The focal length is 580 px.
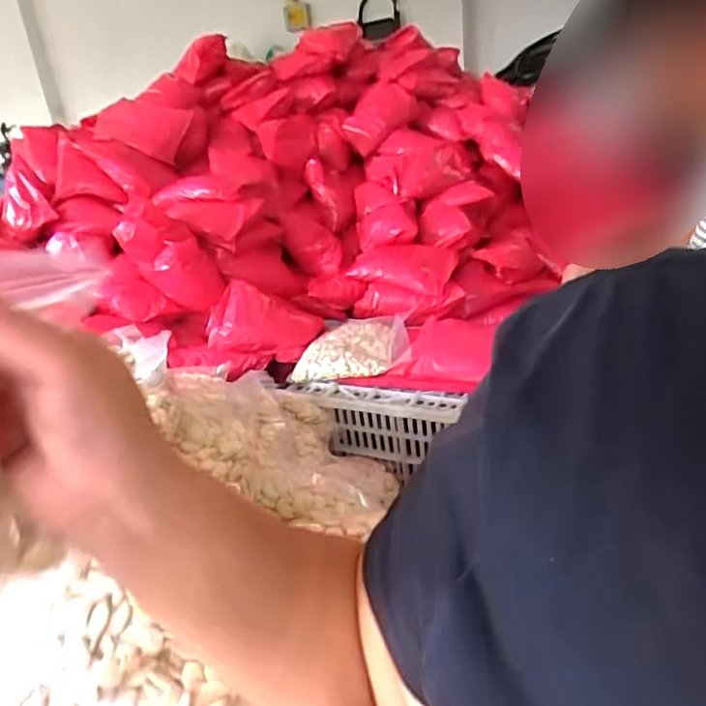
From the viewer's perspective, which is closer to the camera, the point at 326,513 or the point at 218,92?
the point at 326,513

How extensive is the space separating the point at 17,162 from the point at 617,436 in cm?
147.6

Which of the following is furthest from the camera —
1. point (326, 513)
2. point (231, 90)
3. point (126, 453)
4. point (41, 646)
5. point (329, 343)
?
point (231, 90)

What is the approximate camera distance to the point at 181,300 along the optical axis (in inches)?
48.25

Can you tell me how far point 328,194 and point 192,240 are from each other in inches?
17.29

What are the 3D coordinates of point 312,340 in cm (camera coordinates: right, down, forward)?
(-8.3, -2.5, 119.3)

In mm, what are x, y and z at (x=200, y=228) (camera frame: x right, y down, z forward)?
(-325, -265, 1235)

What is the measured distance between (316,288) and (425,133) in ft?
2.08

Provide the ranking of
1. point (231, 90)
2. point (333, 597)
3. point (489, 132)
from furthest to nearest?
point (231, 90), point (489, 132), point (333, 597)

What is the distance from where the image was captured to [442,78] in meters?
1.70

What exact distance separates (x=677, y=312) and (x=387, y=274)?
3.695 ft

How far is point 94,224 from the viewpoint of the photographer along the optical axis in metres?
1.39

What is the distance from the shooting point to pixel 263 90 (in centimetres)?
164.5

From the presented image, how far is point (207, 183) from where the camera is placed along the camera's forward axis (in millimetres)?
1289

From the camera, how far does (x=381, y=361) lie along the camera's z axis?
3.570 feet

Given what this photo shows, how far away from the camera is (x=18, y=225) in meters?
1.31

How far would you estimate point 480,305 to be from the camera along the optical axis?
1.35m

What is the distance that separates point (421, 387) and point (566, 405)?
0.84 m

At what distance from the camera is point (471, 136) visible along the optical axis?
5.536 ft

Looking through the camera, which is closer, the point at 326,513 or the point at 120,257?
the point at 326,513

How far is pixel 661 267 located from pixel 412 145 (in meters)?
1.49

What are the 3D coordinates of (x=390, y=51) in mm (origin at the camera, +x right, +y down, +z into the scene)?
(117, -946, 1817)

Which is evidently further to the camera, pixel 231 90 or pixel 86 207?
pixel 231 90
